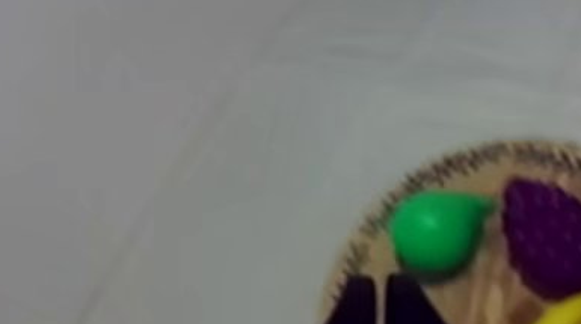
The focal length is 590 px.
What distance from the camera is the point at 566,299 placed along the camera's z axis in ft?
1.34

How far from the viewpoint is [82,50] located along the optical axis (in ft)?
1.98

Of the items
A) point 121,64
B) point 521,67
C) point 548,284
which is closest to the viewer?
point 548,284

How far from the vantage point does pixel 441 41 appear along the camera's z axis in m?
0.65

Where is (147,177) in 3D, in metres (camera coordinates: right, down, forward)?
(-0.176, 0.017, 0.701)

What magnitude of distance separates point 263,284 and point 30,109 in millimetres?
308

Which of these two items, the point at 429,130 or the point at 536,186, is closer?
the point at 536,186

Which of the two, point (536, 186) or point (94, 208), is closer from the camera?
point (536, 186)

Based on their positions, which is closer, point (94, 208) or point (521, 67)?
point (521, 67)

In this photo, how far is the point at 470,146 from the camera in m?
0.55

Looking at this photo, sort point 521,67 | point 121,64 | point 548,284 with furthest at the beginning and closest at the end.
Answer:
1. point 121,64
2. point 521,67
3. point 548,284

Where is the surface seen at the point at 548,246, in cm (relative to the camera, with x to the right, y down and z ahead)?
(19.5, 6.4, 41.0)

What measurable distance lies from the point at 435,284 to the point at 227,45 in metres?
0.41

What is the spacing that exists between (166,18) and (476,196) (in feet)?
1.34

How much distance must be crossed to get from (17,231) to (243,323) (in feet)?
0.89

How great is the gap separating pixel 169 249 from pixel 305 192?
0.18m

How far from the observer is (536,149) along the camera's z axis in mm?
508

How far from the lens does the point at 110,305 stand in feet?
2.18

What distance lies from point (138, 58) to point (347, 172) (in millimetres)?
276

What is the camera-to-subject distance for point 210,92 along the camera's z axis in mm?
739

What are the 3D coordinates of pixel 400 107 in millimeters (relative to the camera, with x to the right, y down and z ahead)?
(118, -59, 623)

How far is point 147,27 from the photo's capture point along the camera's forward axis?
653mm

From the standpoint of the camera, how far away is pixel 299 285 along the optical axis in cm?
55.9
